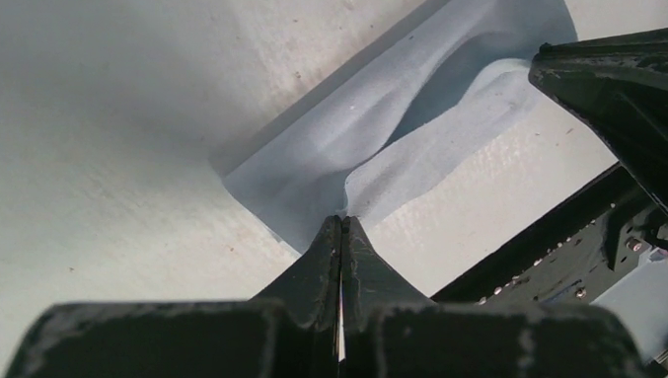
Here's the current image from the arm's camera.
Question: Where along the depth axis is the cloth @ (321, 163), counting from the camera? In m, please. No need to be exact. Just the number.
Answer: 0.15

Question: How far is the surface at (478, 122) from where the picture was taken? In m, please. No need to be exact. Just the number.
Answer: 0.18

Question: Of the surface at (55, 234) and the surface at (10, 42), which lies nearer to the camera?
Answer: surface at (10, 42)

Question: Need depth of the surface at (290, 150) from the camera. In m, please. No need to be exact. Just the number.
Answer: 0.15

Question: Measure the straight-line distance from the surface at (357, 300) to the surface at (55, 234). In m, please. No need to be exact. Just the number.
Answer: 0.10

